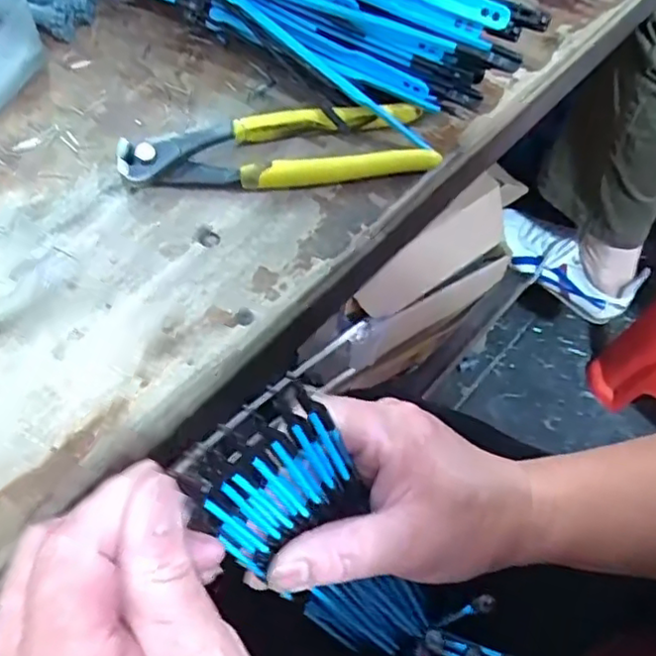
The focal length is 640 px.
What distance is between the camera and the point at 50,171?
34.4 cm

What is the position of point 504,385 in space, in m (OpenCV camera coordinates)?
(0.315, 0.103, 1.149)

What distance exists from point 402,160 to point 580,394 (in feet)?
3.014

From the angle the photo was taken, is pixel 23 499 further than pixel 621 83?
No

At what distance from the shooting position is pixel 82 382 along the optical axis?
282 mm

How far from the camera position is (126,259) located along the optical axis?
316mm

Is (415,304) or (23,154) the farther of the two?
(415,304)

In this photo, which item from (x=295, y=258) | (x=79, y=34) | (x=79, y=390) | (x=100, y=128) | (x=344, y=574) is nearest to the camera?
(x=344, y=574)

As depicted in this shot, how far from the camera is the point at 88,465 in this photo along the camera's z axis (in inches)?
10.33

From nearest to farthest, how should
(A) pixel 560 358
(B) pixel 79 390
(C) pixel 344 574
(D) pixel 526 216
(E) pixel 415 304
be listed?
(C) pixel 344 574
(B) pixel 79 390
(E) pixel 415 304
(D) pixel 526 216
(A) pixel 560 358

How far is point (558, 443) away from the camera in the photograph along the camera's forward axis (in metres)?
1.115

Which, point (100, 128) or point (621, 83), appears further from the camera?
point (621, 83)

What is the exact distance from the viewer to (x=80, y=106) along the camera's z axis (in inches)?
14.49

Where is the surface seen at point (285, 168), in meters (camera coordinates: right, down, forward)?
(-0.022, -0.082, 0.331)

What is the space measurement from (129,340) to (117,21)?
0.784ft

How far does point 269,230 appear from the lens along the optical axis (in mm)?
328

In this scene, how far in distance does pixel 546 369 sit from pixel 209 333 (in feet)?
3.242

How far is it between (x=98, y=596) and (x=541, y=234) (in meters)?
0.996

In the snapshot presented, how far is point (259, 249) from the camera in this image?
1.052 feet

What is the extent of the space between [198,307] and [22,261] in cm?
9.2

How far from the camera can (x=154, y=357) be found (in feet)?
0.942

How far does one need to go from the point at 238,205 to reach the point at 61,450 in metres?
0.149

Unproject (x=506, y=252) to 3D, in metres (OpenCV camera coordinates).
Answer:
(0.277, -0.118, 1.000)
